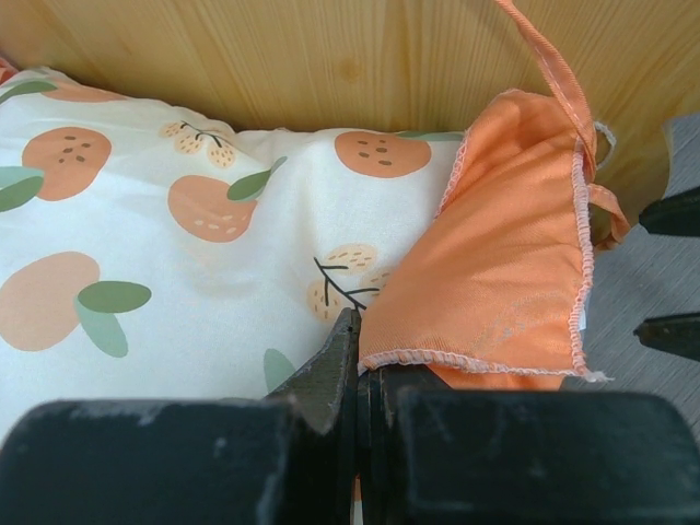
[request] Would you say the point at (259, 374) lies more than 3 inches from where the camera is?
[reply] yep
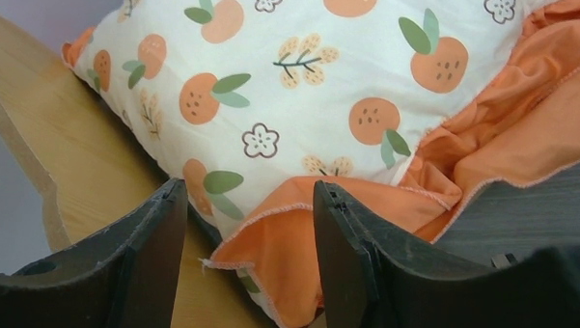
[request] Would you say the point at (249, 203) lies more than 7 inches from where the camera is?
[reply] yep
